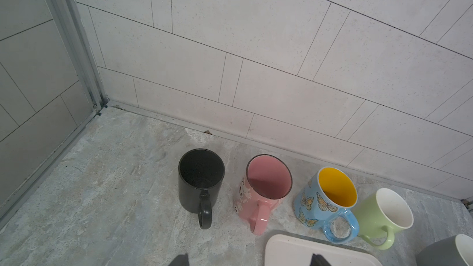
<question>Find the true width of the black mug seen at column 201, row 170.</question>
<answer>6.8 cm</answer>
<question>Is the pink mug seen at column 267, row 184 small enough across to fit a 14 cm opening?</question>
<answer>yes</answer>
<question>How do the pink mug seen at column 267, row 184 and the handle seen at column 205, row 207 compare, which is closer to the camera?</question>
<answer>the handle</answer>
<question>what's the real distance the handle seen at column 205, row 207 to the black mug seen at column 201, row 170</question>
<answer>9.3 cm</answer>
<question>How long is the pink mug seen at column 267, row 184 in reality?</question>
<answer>13.2 cm</answer>
